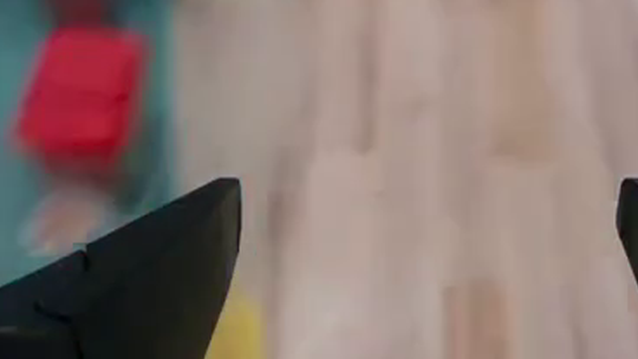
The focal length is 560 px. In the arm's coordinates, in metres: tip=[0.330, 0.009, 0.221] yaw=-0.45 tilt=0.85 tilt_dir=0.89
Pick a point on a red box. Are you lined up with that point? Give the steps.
Red box: pixel (78, 111)
Going straight down, the gripper lands at: (295, 325)
Error right in the picture ≈ -0.113 m
Error up in the picture ≈ 0.081 m
Picture right, in the arm's axes = (cos(yaw), sin(yaw)) = (cos(-0.45), sin(-0.45)) = (0.900, -0.435)
Picture up, in the arm's axes = (-sin(yaw), cos(yaw)) = (0.435, 0.900)
Move = error right · picture right + error up · picture up = -0.113 · (0.900, -0.435) + 0.081 · (0.435, 0.900) = (-0.066, 0.122) m
Goal = tip + move = (0.330, 0.009) + (-0.066, 0.122) = (0.264, 0.131) m
Length of the move = √((-0.066)² + 0.122²) = 0.139 m
Lined up (within 0.02 m)? 0.139 ≥ 0.02, so no
